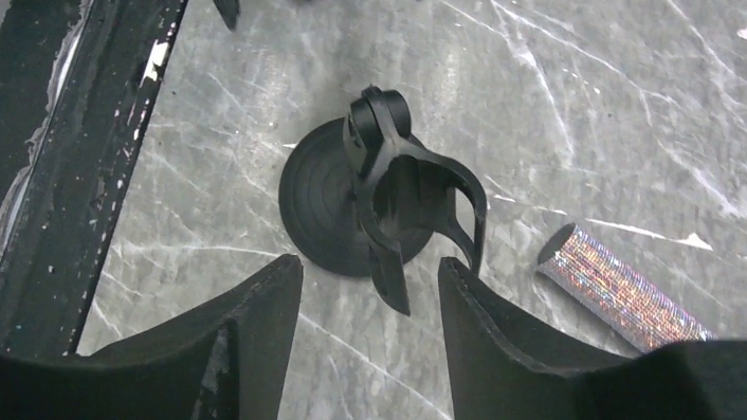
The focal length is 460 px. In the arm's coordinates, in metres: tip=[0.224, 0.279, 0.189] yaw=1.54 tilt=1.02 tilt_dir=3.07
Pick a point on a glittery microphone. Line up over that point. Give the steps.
Glittery microphone: at (576, 260)
Spot straight below the gripper: (360, 273)
Error right in the image ≈ 0.141 m
Error up in the image ≈ 0.008 m
Image right, in the arm's axes = (cos(yaw), sin(yaw)) = (cos(1.54), sin(1.54)) = (0.031, 1.000)
Image up, in the arm's axes = (-sin(yaw), cos(yaw)) = (-1.000, 0.031)
Move = error right × image right + error up × image up = 0.141 × (0.031, 1.000) + 0.008 × (-1.000, 0.031) = (-0.004, 0.141) m
New position = tip + move = (0.224, 0.279) + (-0.004, 0.141) = (0.220, 0.420) m
Length of the move = √((-0.004)² + 0.141²) = 0.141 m
Lined up to begin with (within 0.02 m)? 0.141 ≥ 0.02, so no
